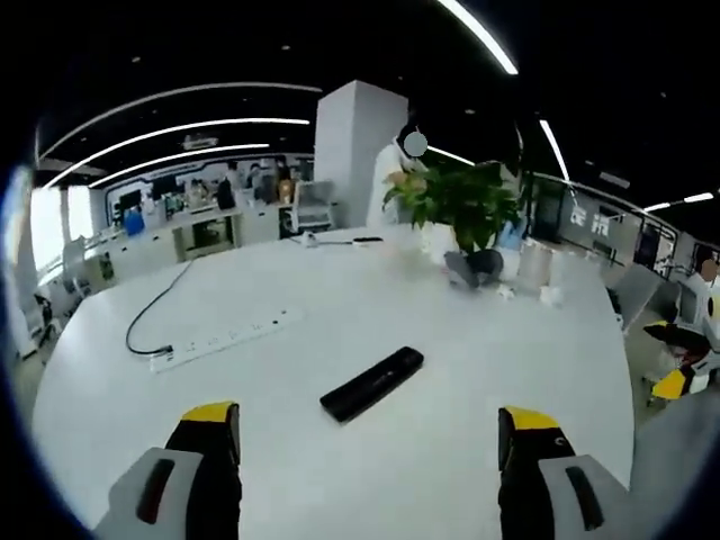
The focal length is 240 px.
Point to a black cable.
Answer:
(141, 314)

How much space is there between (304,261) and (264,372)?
0.44m

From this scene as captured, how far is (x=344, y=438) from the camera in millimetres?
204

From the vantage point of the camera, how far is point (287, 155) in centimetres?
479.8

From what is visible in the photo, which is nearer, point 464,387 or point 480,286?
point 464,387

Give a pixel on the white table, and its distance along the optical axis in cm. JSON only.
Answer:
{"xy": [450, 338], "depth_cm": 36.7}

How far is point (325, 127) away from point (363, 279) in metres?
3.50

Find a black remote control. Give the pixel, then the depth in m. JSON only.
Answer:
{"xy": [372, 383], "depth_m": 0.265}

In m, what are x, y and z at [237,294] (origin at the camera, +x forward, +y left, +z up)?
(0.470, 0.299, -0.011)

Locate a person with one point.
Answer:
[396, 169]

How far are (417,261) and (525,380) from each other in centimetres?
49.2

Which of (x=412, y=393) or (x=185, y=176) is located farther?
(x=185, y=176)

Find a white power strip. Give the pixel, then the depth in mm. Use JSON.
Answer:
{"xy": [225, 339], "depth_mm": 328}

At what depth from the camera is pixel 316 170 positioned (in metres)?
3.43

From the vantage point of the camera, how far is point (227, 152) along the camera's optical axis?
3.96 metres

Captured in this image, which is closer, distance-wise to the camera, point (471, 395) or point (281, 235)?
point (471, 395)

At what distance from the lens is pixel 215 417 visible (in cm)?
7.5

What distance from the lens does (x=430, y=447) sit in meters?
0.20

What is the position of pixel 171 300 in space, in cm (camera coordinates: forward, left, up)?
(41.8, 48.0, -2.8)

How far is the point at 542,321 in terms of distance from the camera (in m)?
0.41

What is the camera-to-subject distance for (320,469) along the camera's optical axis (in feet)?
0.55

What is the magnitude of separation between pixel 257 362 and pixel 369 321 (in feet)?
0.65

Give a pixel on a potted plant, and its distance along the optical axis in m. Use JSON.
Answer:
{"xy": [464, 208], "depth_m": 0.541}
